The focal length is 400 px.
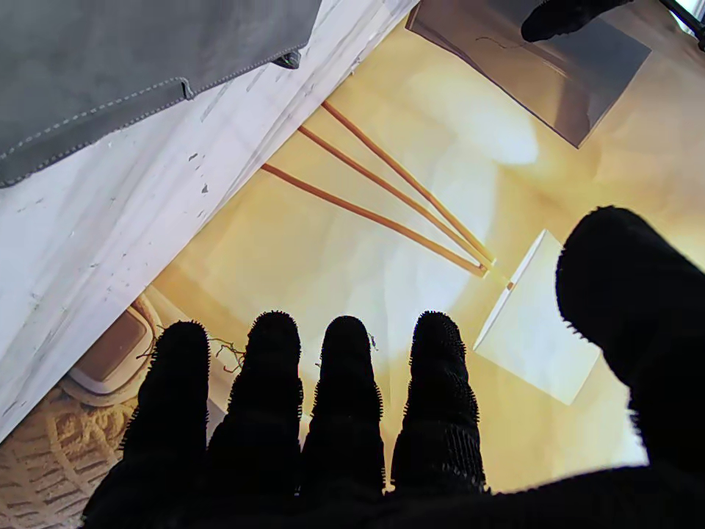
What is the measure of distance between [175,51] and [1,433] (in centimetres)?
45.9

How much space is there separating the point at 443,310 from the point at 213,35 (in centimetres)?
45.2

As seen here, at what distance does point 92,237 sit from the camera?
0.951 feet

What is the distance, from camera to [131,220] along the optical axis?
1.076 feet

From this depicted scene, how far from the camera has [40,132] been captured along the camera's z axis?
16.5 centimetres

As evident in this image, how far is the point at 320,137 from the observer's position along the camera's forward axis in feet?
2.024

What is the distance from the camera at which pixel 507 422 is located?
554 mm

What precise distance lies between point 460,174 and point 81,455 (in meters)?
0.636

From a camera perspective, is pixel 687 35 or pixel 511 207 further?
pixel 687 35

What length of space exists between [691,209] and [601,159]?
193mm

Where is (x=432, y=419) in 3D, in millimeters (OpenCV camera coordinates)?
(18, 36, 94)

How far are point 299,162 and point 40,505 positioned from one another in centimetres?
52.6

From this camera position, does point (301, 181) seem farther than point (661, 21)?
No

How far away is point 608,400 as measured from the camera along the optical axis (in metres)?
0.595

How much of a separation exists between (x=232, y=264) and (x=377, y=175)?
0.827 ft

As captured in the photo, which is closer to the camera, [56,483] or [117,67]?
[117,67]

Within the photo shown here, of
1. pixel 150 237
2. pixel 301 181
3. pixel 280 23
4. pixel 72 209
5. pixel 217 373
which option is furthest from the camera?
pixel 301 181

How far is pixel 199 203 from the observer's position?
45.7 centimetres

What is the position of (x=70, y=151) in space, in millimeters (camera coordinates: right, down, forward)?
(-135, -54, 183)

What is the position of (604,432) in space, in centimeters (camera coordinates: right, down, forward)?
(35.3, 23.6, 58.3)

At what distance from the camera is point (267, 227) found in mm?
558

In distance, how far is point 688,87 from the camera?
0.844 meters

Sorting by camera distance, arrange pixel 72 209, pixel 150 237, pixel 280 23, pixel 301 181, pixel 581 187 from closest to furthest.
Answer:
pixel 72 209 → pixel 280 23 → pixel 150 237 → pixel 301 181 → pixel 581 187
